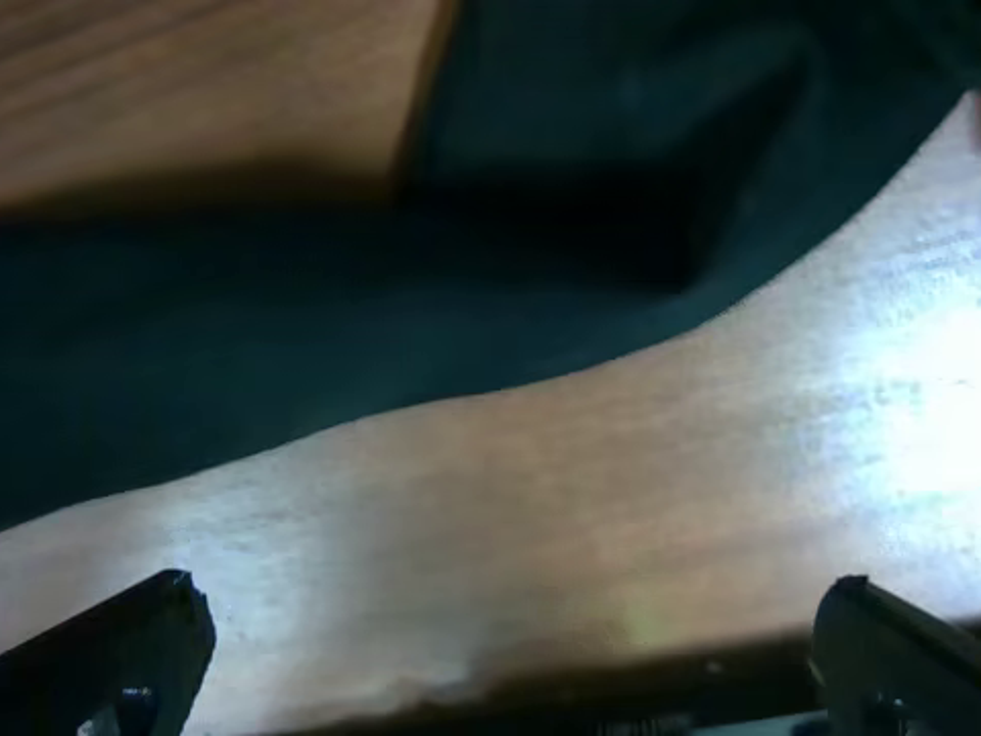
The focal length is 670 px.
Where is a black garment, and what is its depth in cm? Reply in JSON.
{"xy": [661, 140], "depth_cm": 18.8}
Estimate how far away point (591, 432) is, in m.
0.263
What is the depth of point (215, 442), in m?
0.260
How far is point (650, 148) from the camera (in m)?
0.191
